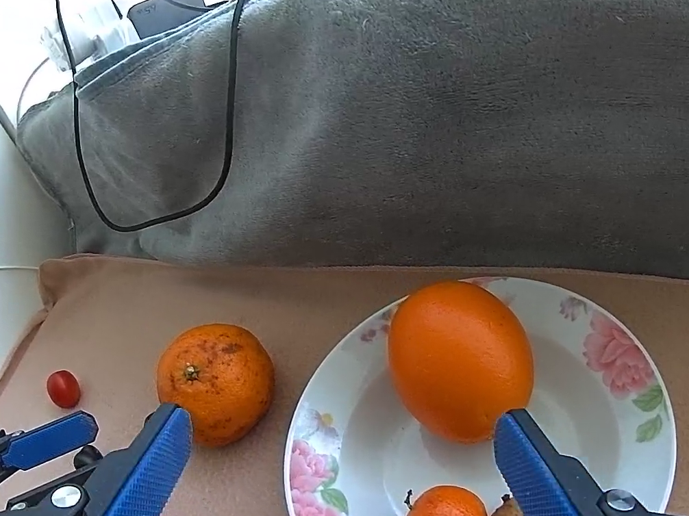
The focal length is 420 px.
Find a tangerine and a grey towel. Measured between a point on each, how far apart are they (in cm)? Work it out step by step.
Tangerine: pixel (460, 360), depth ≈ 15.9 cm
Grey towel: pixel (517, 100), depth ≈ 15.0 cm
Difference across the image ≈ 10.9 cm
Depth difference = 15.9 - 15.0 = 0.9 cm
Distance = √(difference across the image² + depth difference²) = √(10.9² + 0.9²) = 10.9 cm
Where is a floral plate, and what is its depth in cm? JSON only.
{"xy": [354, 456], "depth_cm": 19.5}
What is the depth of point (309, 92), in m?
0.18
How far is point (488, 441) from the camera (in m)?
0.18
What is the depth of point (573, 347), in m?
0.19
